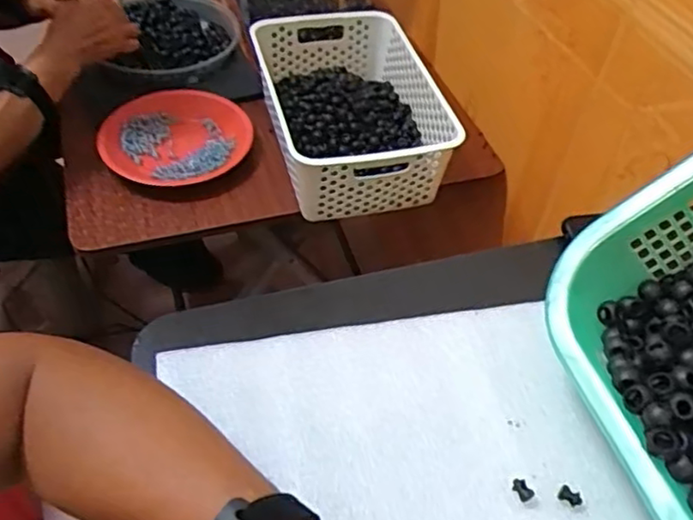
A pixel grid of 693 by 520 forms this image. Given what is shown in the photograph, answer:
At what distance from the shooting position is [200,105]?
0.93 metres

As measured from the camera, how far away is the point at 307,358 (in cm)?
41.8

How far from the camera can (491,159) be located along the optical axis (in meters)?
0.91

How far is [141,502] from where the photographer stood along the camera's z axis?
30.5 centimetres

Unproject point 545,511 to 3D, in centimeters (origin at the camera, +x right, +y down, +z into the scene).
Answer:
(11.0, 14.0, 36.1)

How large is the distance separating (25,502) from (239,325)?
33.36 inches

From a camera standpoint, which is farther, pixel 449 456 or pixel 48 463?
pixel 449 456

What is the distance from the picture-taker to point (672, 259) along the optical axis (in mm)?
407

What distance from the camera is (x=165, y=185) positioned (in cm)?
82.1

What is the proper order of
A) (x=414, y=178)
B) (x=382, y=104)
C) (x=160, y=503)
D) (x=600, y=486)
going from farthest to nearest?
(x=382, y=104), (x=414, y=178), (x=600, y=486), (x=160, y=503)

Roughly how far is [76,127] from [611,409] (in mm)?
816

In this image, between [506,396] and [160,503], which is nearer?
[160,503]

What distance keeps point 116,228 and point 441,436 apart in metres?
0.55

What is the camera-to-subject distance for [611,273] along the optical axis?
0.40 meters

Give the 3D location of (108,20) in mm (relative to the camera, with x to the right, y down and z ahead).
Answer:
(-322, -325, 880)

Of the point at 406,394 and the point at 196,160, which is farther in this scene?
the point at 196,160

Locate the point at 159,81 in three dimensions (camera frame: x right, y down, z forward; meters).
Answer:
(-0.275, -0.262, 0.957)

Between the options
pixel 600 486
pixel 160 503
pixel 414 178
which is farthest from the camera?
pixel 414 178

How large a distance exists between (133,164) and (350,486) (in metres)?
0.62

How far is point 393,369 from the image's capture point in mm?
418

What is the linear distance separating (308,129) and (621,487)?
0.58 meters

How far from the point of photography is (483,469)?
374 millimetres

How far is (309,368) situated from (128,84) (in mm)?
694
